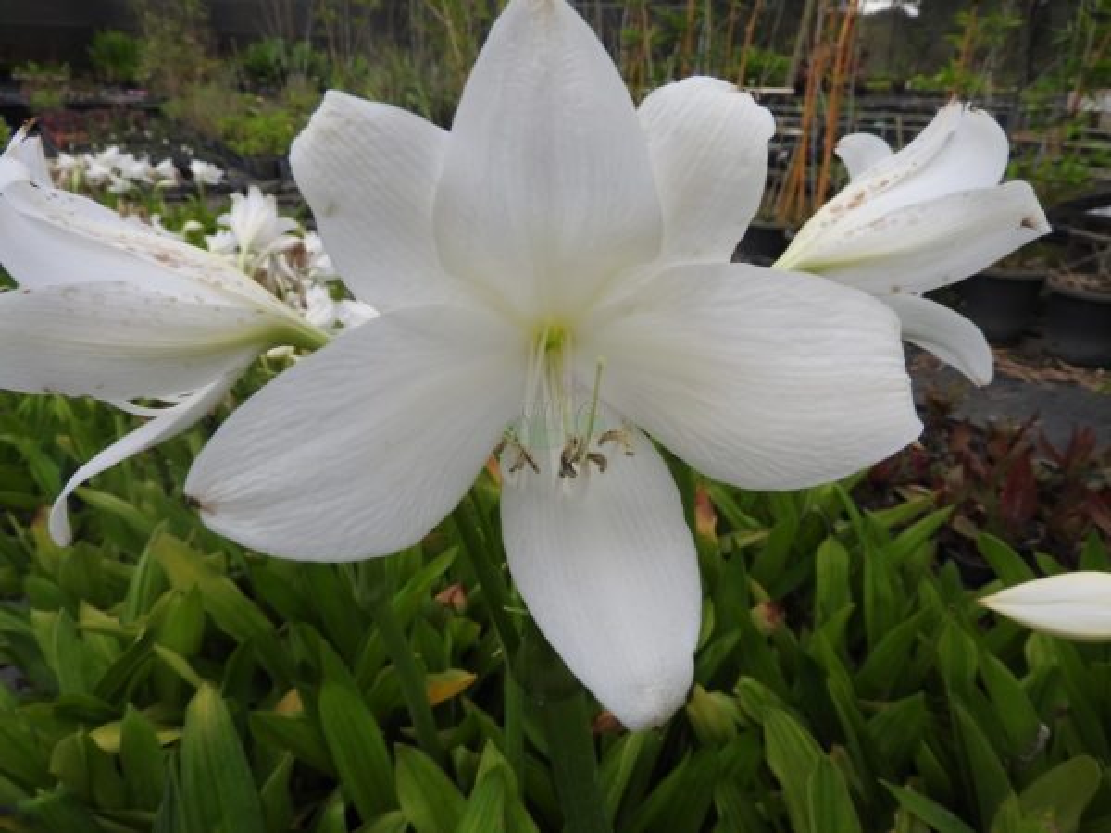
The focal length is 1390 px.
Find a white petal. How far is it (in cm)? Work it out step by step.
Location: (363, 437)
Edges: (212, 526), (523, 341)
Span in the image = √((523 - 212)² + (526 - 341)²) = 362 px
Actual span ≈ 9.1 cm
Distance from the camera = focal length · actual span / span in the image = 1390 · 9.1 / 362 = 34.9 cm
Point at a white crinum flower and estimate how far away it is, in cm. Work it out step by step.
Location: (924, 228)
Edges: (891, 306), (976, 110)
Span in the image = √((976 - 891)² + (306 - 110)²) = 214 px
Actual span ≈ 6.1 cm
Distance from the camera = focal length · actual span / span in the image = 1390 · 6.1 / 214 = 39.6 cm
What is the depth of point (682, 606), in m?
0.367
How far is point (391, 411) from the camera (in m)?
0.356
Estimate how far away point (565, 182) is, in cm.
35.0
